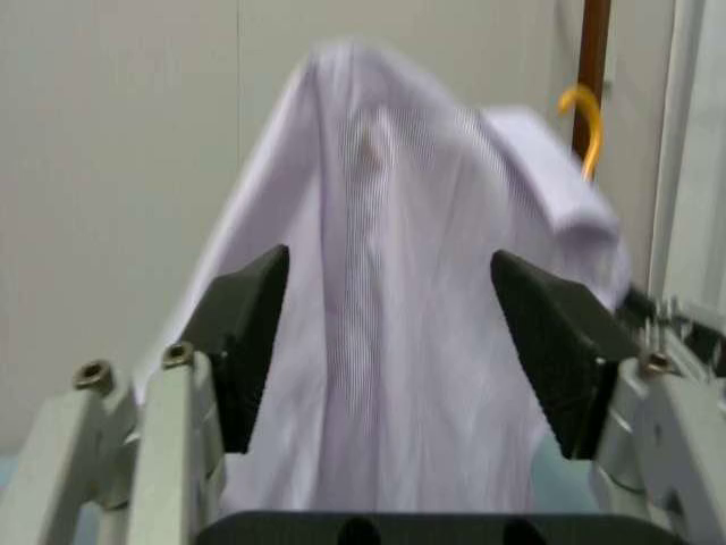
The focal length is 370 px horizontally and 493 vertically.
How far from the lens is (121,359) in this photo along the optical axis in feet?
1.963

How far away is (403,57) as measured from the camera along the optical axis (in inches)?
28.21
